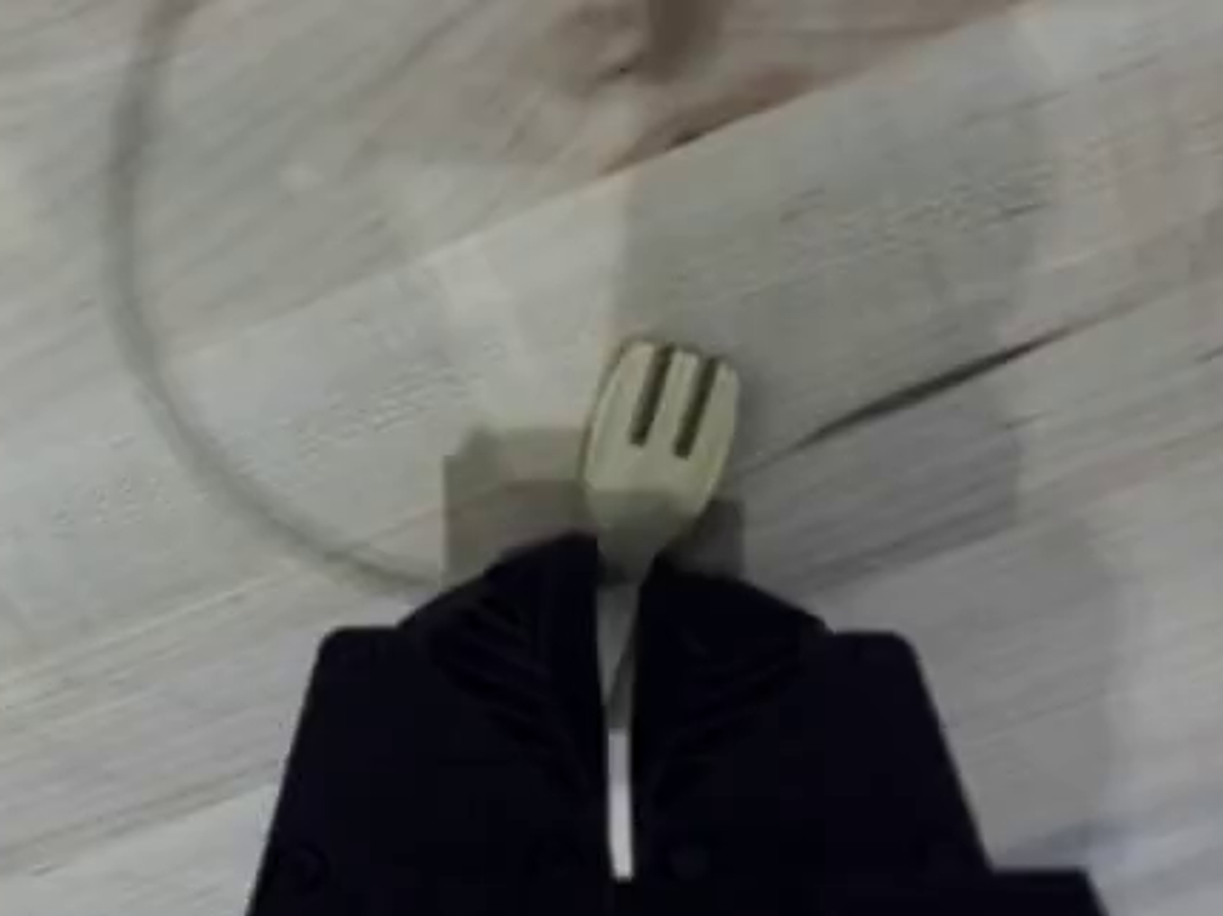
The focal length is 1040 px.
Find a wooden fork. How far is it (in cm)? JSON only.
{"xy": [647, 448], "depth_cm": 19.3}
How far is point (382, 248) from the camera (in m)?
0.182
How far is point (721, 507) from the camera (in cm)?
20.2
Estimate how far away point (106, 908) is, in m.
0.237
